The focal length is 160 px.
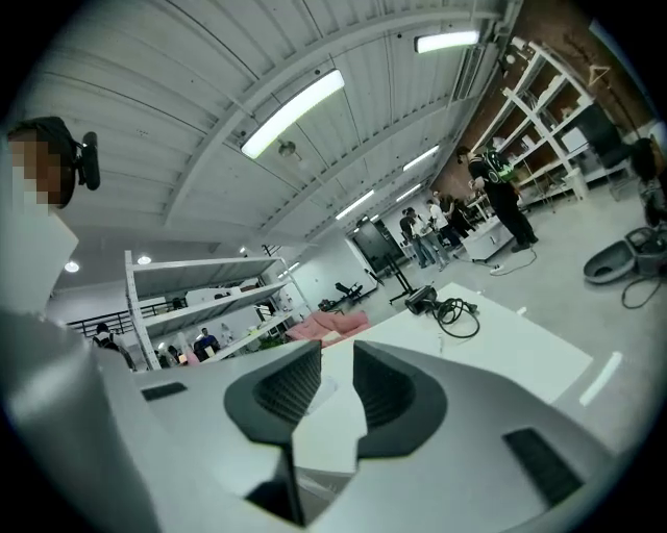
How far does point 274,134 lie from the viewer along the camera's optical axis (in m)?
1.193

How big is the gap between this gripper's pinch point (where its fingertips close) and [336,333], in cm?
176.0

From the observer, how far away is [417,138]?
9.574 feet

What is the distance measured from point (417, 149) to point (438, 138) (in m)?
0.822

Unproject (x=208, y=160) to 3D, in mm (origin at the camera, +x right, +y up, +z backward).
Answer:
(-1385, 1128, -1282)

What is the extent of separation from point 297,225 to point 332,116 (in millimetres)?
2715

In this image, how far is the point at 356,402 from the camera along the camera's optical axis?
0.298 meters

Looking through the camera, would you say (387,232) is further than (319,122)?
Yes

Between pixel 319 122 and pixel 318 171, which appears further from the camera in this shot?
pixel 318 171

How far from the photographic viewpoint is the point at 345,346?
678mm

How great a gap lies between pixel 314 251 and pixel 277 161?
3414 mm

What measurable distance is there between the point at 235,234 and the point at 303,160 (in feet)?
5.763

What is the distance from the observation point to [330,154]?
7.651ft

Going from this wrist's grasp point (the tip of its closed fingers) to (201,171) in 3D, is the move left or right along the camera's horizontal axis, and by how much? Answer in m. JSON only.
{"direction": "left", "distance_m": 1.498}

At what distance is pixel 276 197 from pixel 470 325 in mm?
2982

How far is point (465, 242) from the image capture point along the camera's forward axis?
85.69 inches

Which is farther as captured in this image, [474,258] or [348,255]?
[348,255]

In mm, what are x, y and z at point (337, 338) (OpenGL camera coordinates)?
(28, -675, -1300)

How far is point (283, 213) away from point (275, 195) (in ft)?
1.563

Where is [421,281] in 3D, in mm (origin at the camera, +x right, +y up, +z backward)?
(1907, -420, -3146)

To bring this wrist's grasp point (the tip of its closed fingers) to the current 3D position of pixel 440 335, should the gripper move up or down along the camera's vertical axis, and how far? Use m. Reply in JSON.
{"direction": "down", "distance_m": 0.143}

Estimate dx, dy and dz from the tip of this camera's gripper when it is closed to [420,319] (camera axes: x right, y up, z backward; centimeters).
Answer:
(31.5, -15.0, -39.4)

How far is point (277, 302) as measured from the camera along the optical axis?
2.505 metres

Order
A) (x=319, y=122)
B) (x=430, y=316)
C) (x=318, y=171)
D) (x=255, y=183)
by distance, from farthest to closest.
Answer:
1. (x=318, y=171)
2. (x=255, y=183)
3. (x=319, y=122)
4. (x=430, y=316)

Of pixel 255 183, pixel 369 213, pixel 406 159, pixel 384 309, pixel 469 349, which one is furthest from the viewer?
pixel 369 213

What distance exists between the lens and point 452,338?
1.002ft

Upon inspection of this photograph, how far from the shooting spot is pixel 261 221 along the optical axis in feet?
9.609
